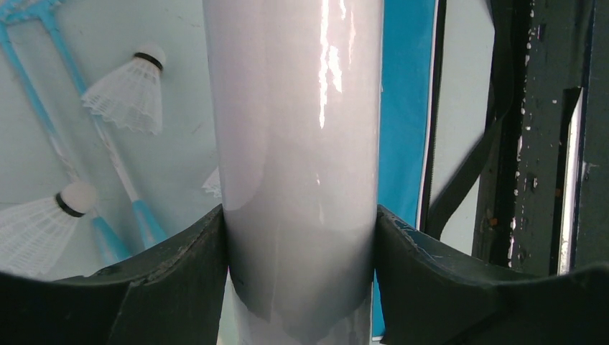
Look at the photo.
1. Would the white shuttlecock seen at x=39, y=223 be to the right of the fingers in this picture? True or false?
false
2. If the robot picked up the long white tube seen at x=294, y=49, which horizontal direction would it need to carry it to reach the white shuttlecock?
left
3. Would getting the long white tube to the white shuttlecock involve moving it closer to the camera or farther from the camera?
farther
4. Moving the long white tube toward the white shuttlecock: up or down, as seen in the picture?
down
